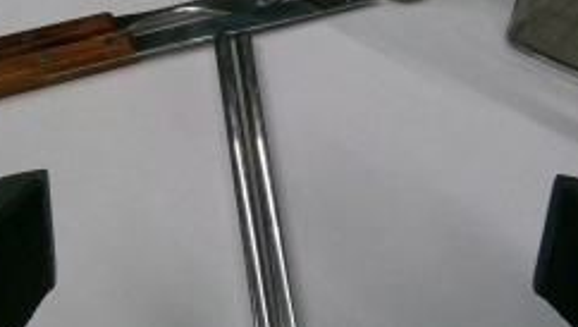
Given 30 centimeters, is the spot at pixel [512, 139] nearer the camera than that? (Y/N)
Y

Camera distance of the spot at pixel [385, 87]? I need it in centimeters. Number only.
19.6

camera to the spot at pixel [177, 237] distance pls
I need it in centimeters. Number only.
15.7

